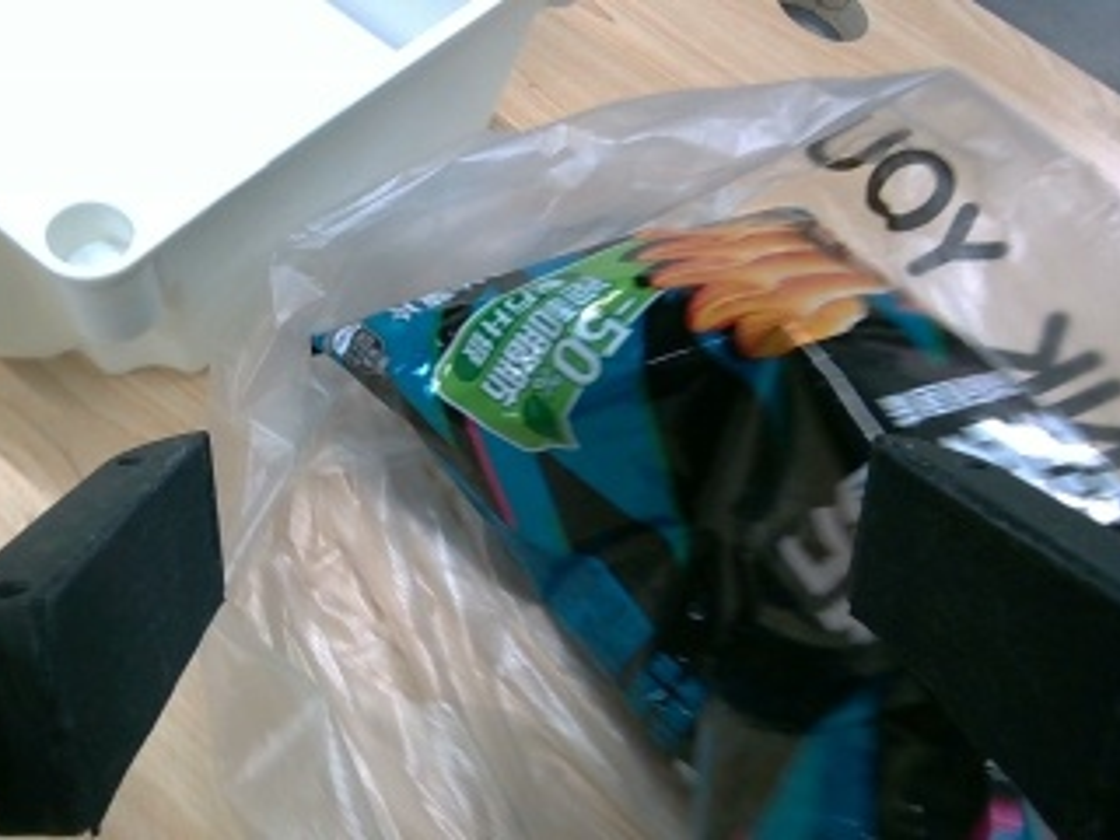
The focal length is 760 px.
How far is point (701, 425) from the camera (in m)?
0.15
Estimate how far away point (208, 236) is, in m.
0.16
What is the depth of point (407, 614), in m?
0.20
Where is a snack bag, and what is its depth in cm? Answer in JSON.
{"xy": [652, 386], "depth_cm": 15.2}
